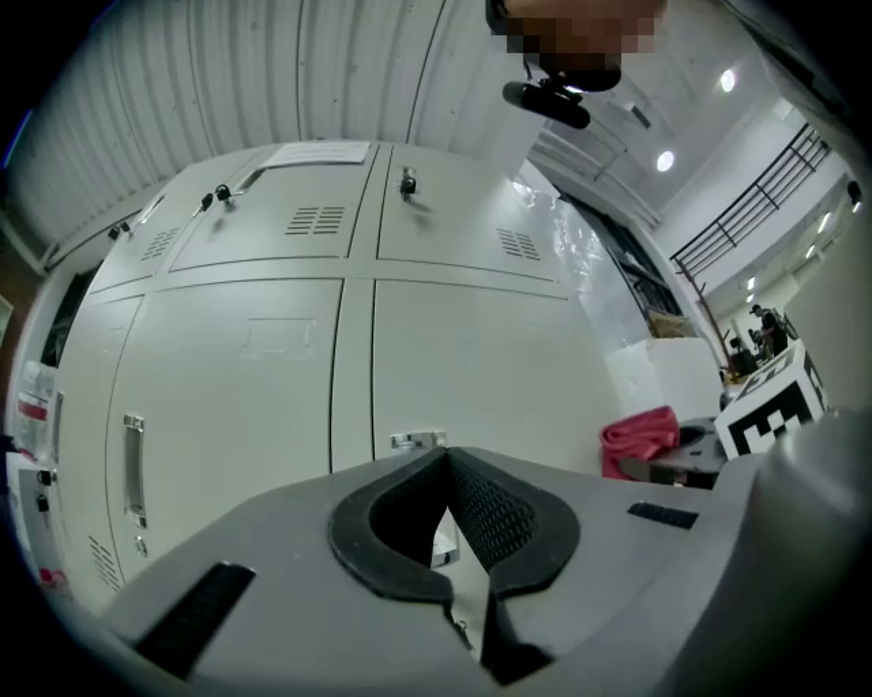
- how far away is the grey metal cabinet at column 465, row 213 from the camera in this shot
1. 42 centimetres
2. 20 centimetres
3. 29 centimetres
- 3
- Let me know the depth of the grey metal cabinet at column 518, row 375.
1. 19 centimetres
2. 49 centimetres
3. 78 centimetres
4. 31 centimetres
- 1
